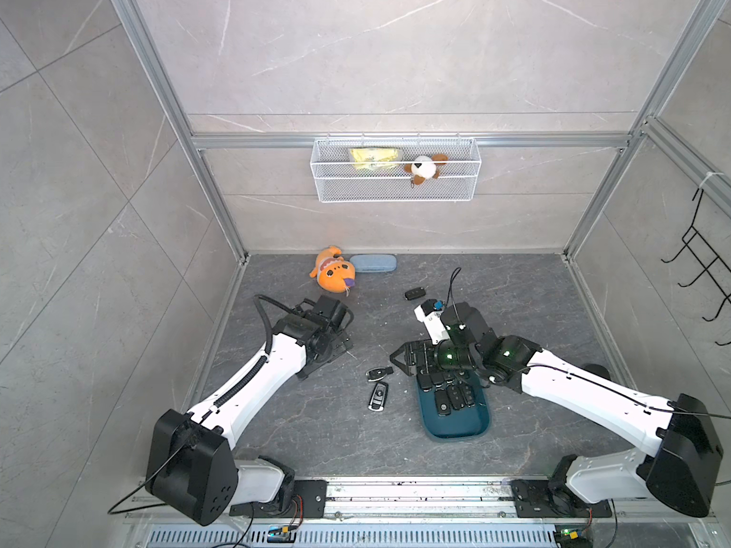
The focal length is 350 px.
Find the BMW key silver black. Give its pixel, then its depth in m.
(379, 394), 0.886 m
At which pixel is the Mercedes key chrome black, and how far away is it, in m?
(376, 373), 0.928 m
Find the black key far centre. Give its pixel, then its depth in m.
(418, 292), 1.105 m
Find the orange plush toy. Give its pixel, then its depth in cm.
(335, 273), 106.2 cm
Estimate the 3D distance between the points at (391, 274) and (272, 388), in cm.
70.1
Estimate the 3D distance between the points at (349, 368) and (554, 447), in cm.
54.2
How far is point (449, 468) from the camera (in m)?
0.794
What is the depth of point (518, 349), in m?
0.565
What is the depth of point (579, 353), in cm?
98.0
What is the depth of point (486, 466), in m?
0.796
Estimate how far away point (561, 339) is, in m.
1.012
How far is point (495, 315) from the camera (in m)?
1.066
